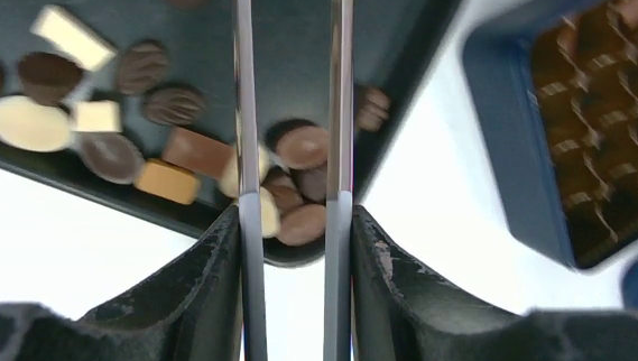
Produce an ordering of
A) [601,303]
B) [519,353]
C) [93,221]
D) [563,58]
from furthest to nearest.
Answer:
[601,303]
[563,58]
[93,221]
[519,353]

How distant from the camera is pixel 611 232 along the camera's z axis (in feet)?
1.179

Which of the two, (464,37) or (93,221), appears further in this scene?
(464,37)

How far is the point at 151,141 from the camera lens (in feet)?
0.919

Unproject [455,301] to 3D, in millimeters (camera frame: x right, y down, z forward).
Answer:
(21, 19, 78)

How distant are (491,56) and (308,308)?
0.685 feet

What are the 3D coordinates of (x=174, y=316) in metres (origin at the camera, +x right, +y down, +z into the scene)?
(-0.019, 0.018, 0.064)

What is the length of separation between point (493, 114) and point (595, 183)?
0.090 m

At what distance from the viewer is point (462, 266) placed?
385mm

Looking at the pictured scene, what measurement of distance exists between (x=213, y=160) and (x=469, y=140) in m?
0.187

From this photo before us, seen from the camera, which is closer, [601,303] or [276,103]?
[276,103]

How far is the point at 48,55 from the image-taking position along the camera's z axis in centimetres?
24.2

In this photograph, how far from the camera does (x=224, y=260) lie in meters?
0.098

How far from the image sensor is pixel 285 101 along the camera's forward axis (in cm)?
29.8

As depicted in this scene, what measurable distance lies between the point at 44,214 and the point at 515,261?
345 mm

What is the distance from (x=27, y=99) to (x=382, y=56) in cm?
20.7

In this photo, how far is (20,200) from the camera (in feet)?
0.872

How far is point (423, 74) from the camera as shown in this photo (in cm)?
30.0

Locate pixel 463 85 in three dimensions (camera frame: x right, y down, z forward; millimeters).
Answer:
(101, -67, 340)

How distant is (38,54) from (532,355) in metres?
0.273

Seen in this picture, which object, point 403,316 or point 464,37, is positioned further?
point 464,37

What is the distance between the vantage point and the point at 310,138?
293mm

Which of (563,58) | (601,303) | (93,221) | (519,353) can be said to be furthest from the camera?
(601,303)
